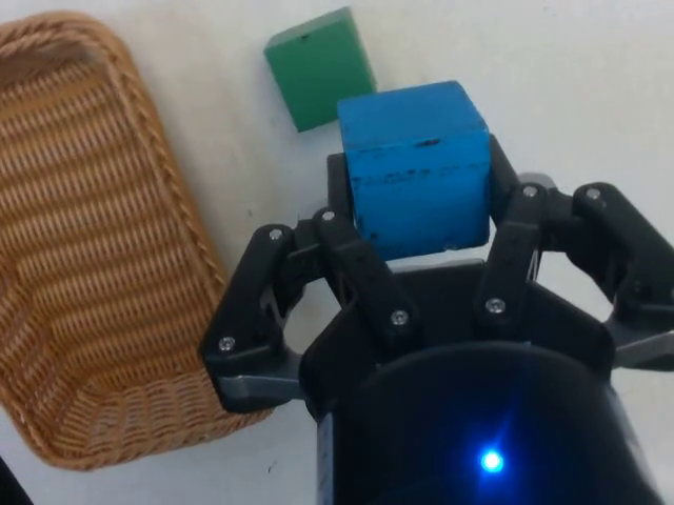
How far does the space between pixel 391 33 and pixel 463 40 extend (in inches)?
1.74

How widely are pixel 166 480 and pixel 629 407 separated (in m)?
0.401

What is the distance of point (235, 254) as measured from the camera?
46.5cm

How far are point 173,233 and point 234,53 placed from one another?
0.128 meters

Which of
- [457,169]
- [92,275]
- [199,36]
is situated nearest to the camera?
[457,169]

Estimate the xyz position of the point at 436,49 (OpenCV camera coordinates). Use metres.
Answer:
(0.059, -0.130, 0.392)

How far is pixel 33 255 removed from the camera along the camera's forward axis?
0.455 m

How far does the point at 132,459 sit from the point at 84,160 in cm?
22.0

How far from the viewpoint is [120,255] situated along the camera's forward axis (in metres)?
0.450

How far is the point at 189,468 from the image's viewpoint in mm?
572

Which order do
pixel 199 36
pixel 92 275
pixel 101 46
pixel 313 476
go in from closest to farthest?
pixel 101 46 → pixel 199 36 → pixel 92 275 → pixel 313 476

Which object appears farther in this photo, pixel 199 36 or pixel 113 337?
pixel 113 337

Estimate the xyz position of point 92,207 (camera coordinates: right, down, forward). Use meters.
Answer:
(-0.166, -0.038, 0.435)

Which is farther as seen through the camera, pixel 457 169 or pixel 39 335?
pixel 39 335

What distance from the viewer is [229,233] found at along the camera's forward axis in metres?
0.457

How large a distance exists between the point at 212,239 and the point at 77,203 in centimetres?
9.2

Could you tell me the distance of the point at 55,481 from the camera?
0.583 m

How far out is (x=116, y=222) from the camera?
17.30 inches

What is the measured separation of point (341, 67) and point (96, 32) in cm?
13.0

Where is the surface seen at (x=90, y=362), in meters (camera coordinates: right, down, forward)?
(-0.191, 0.076, 0.495)

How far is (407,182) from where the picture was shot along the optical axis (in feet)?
0.667

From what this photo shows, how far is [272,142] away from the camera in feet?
1.389

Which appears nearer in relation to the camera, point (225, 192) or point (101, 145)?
point (101, 145)
